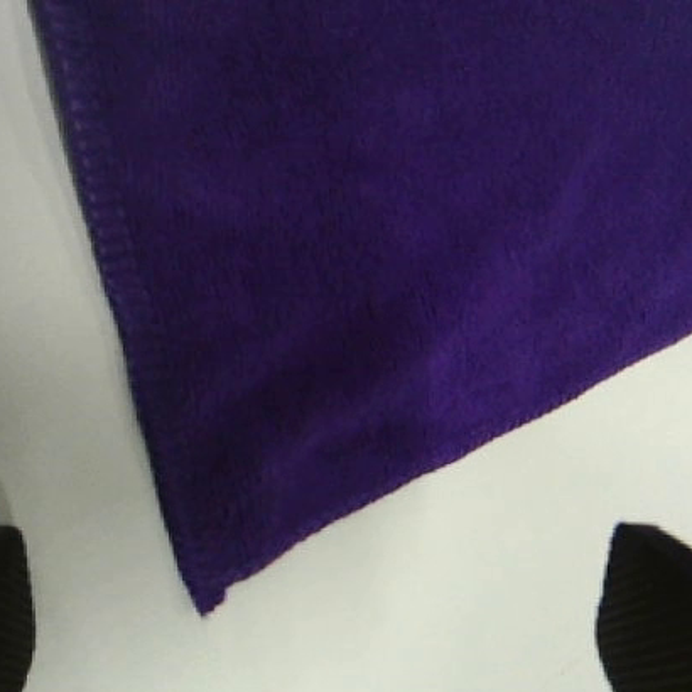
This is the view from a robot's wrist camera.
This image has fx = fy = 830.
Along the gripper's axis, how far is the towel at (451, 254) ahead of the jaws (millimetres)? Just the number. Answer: 57
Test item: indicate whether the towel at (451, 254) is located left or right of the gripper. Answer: right
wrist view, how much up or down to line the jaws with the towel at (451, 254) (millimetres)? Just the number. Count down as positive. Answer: -36
